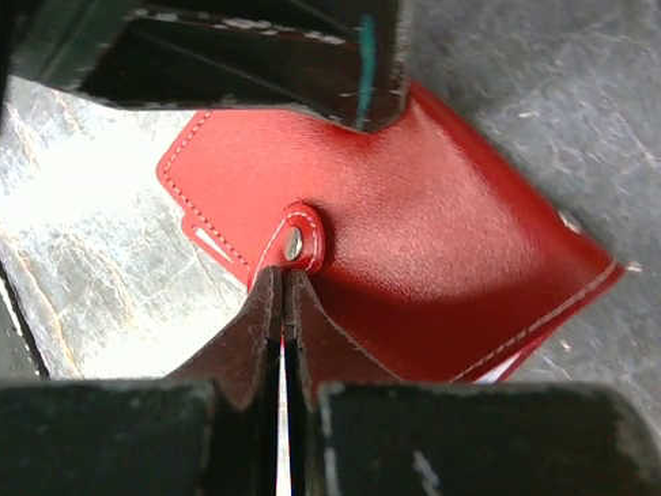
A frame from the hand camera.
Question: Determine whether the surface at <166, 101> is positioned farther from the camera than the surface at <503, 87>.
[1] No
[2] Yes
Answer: [1] No

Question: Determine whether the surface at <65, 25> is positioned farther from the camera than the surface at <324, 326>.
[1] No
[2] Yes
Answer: [1] No

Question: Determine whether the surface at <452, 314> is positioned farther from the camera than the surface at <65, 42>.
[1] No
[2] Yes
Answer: [2] Yes

